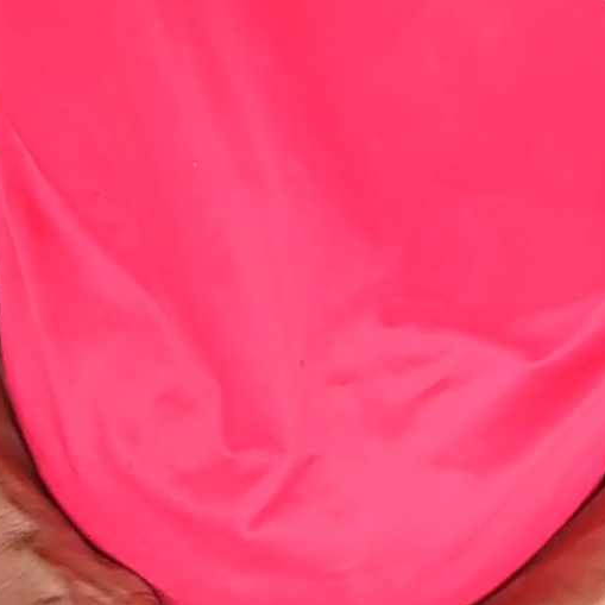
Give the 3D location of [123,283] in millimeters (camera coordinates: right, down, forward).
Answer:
(-62, -5, 249)

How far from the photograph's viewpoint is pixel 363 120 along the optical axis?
175mm

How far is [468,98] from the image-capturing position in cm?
16.6

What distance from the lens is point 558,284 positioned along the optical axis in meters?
0.196

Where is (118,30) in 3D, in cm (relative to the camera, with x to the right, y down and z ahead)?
(-4.0, -5.9, 16.4)

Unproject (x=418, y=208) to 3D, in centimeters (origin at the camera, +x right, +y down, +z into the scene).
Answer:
(3.1, -2.4, 19.1)

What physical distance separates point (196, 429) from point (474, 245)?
108 millimetres

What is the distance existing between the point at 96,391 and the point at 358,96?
14.2 centimetres

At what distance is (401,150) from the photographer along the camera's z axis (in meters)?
0.179

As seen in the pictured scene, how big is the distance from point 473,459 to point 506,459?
12 millimetres

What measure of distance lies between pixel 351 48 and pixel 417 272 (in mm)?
69

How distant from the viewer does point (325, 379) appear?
232 millimetres

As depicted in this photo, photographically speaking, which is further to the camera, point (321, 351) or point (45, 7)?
point (321, 351)

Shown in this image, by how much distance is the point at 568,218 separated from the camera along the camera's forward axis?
0.180 metres

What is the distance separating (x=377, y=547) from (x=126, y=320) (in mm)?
118

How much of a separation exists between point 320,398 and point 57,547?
0.392 ft

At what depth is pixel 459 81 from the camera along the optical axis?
0.163 metres

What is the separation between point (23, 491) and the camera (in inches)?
10.89

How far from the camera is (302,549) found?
235 mm

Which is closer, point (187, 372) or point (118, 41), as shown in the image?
point (118, 41)

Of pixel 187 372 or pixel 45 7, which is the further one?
pixel 187 372
